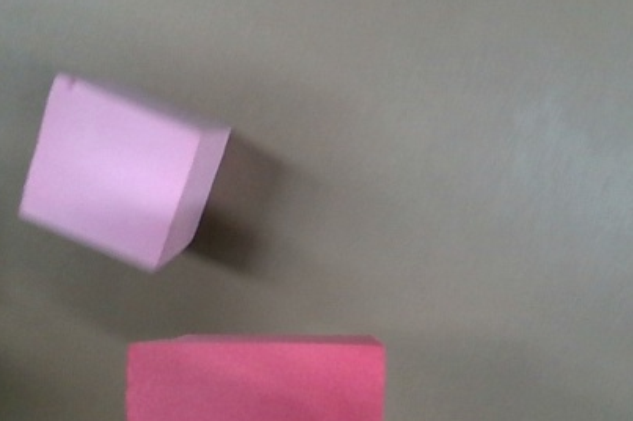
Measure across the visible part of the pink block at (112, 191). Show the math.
Actual size ≈ 6.4 cm
Opposite edges: (93, 247), (144, 99)
Size in the image = √((144 − 93)² + (247 − 99)²) = 157 px
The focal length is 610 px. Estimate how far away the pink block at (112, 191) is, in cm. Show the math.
Distance = focal length × actual size ÷ size in the image = 610 × 6.4 ÷ 157 = 24.9 cm
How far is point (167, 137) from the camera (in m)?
0.24
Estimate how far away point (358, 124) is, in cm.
28.8
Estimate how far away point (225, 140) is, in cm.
29.0
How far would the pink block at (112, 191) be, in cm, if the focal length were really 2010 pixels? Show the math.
Distance = focal length × actual size ÷ size in the image = 2010 × 6.4 ÷ 157 = 81.9 cm
